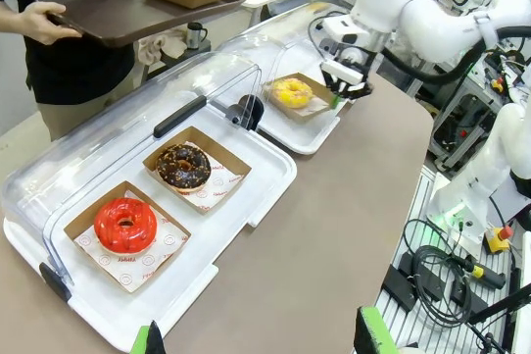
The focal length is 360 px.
What does the red donut @ x=125, y=224 measure across, in millimeters? A rough figure will do. Use a full sentence.
The real width of the red donut @ x=125, y=224 is roughly 91 mm.
Which has the larger depth value, the yellow sprinkled donut @ x=293, y=92 or the chocolate donut @ x=182, y=166? Use a full sentence.
For the yellow sprinkled donut @ x=293, y=92 versus the chocolate donut @ x=182, y=166, the deeper object is the yellow sprinkled donut.
Next, the distance between the chocolate donut @ x=182, y=166 and the white display tray @ x=115, y=312. I need it in millimeters. A rough figure will do. Use a full sentence.
The actual distance between the chocolate donut @ x=182, y=166 and the white display tray @ x=115, y=312 is close to 266 mm.
